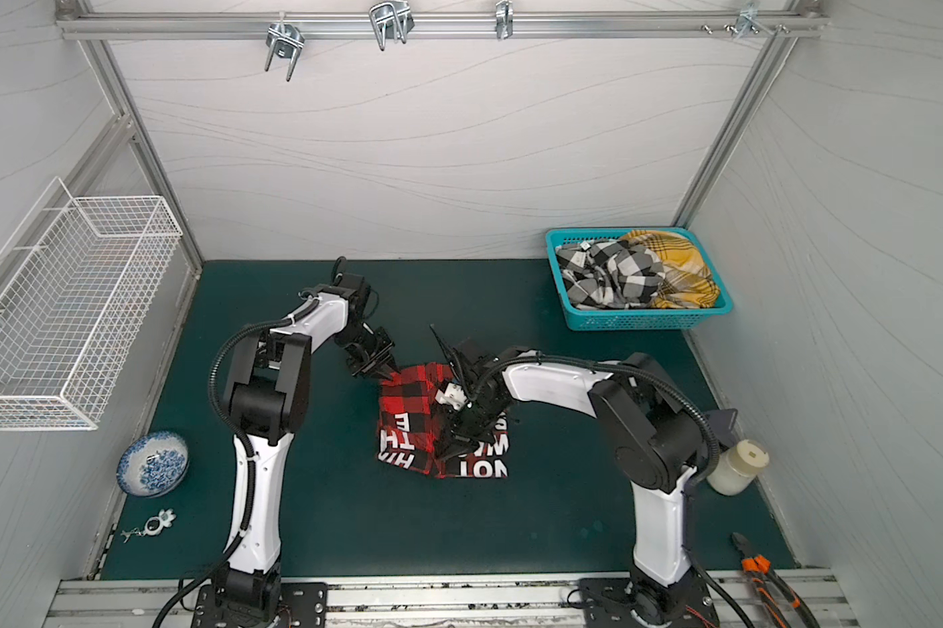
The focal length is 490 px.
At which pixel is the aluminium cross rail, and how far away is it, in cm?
(71, 23), 79.0 cm
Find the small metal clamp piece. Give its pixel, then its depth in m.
(154, 525), 0.821 m
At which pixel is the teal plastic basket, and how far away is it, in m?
(576, 319), 1.068 m
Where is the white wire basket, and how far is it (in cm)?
(46, 335), 70.0 cm
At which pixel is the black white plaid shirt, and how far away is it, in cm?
(604, 274), 111.9 cm
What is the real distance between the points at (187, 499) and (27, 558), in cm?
22.3
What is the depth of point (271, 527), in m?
0.67
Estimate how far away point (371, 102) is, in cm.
95.1
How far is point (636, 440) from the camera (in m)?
0.52
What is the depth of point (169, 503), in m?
0.84
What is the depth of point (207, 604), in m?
0.75
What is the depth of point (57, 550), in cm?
76.9
